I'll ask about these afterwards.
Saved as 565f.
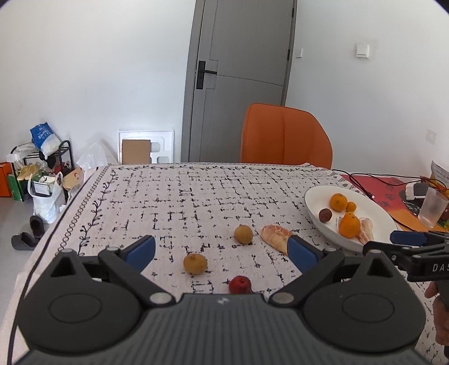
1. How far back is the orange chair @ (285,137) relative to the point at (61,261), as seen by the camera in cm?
About 80.8cm.
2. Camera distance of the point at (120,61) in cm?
About 126.5cm.
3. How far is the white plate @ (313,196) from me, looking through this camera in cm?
About 38.4cm.
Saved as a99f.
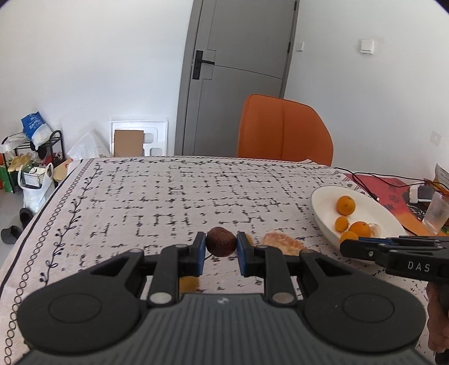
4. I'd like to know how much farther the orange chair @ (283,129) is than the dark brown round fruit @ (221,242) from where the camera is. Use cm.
About 68.9cm.
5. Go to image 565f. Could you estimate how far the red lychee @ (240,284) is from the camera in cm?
About 20.9cm.
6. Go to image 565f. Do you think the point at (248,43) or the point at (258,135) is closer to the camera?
The point at (258,135).
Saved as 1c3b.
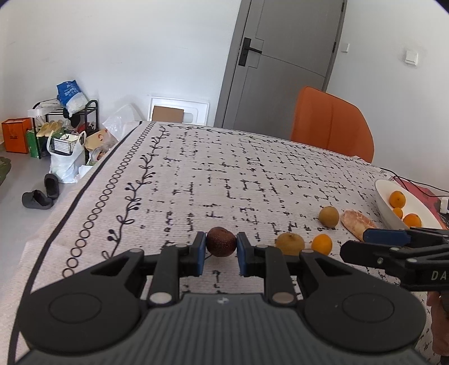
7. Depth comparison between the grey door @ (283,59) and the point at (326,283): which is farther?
The grey door @ (283,59).
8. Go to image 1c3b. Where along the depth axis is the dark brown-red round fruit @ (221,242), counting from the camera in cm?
About 14.0cm.
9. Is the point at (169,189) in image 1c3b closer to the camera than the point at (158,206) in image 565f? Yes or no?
Yes.
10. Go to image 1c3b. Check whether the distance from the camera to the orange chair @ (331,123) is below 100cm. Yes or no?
Yes.
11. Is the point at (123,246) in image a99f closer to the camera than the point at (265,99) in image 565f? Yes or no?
Yes.
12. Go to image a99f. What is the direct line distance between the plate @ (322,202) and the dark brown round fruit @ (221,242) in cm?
About 27.4cm.
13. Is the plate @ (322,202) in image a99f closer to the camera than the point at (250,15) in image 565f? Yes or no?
Yes.
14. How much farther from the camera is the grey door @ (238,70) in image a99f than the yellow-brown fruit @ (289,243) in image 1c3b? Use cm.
129.9cm.
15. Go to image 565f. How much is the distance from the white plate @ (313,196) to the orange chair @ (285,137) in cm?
About 55.4cm.
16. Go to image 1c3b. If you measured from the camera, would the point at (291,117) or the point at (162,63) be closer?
The point at (162,63).
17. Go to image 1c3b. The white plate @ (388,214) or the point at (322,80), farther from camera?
The point at (322,80).
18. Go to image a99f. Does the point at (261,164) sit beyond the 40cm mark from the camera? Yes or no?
Yes.
